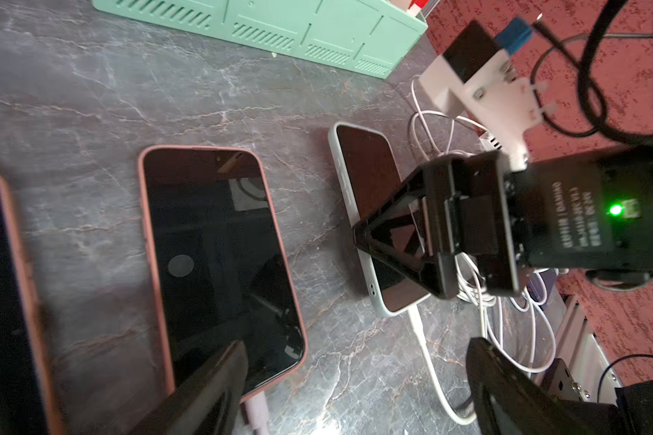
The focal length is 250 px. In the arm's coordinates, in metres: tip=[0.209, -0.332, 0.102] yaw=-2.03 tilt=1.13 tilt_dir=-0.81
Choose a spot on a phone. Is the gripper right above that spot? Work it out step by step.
Phone: at (217, 257)
Going straight down, the gripper lands at: (273, 358)
Offset right in the picture ≈ -0.044 m
Offset up in the picture ≈ 0.051 m
Picture right, in the arm's axes = (cos(yaw), sin(yaw)) = (cos(-2.03), sin(-2.03)) = (-0.443, -0.896)
Picture up, in the arm's axes = (-sin(yaw), cos(yaw)) = (0.896, -0.443)
Move = offset right × picture right + offset up × picture up = -0.044 × (-0.443, -0.896) + 0.051 × (0.896, -0.443) = (0.065, 0.017) m
New position = tip + move = (0.209, -0.332) + (0.065, 0.017) = (0.274, -0.315) m
Length of the move = √(0.065² + 0.017²) = 0.067 m
Lined up (within 0.02 m)? 0.067 ≥ 0.02, so no
